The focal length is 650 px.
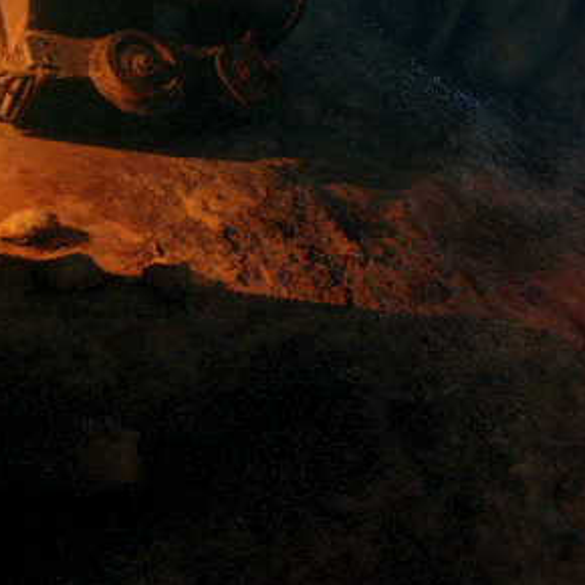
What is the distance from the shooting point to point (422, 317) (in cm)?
326

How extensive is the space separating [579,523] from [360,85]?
3891mm

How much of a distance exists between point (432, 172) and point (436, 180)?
88 mm

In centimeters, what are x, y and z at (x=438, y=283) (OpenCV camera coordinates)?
(83, -5, 352)

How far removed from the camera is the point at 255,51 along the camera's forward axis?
349cm

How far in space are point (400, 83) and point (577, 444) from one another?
151 inches

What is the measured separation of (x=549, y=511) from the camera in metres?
2.52

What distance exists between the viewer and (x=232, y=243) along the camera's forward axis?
131 inches

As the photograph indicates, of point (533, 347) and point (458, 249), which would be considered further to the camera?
point (458, 249)

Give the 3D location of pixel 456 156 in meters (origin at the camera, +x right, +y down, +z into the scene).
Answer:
(1.26, -1.04, 4.71)

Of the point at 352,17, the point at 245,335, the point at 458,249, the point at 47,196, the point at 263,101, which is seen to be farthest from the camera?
the point at 352,17

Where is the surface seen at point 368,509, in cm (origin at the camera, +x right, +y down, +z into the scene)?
(28, 76, 231)

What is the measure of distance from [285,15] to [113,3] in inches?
37.8

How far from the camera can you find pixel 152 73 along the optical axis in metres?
3.11

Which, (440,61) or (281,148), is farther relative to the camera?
(440,61)

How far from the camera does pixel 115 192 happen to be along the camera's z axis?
3325 mm

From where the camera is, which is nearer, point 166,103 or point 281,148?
point 166,103

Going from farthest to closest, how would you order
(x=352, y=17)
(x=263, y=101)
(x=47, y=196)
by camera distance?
(x=352, y=17), (x=263, y=101), (x=47, y=196)

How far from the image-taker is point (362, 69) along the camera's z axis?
5.59 meters

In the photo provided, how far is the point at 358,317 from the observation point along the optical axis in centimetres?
313

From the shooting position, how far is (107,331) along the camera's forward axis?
268 centimetres

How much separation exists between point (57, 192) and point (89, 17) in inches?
35.5

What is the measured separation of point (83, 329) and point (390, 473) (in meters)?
1.28
